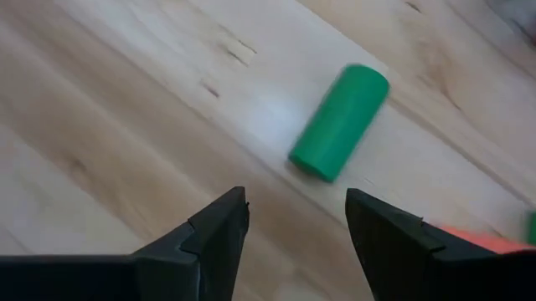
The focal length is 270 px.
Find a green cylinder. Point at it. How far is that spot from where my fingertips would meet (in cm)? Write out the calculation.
Where the fingertips would meet: at (298, 198), depth ~ 10.9 cm
Green cylinder: at (358, 92), depth ~ 14.0 cm
Ahead = object depth - fingertip depth = 14.0 - 10.9 = 3.1 cm
Right of the fingertips ~ 3.3 cm
Down from the fingertips ~ -4.9 cm
Straight-line distance = sqrt(ahead**2 + right**2 + down**2) = sqrt(3.1**2 + 3.3**2 + (-4.9)**2) = 6.7 cm
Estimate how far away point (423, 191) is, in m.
0.161
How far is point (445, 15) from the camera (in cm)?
17.4
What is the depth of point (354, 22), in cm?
17.3
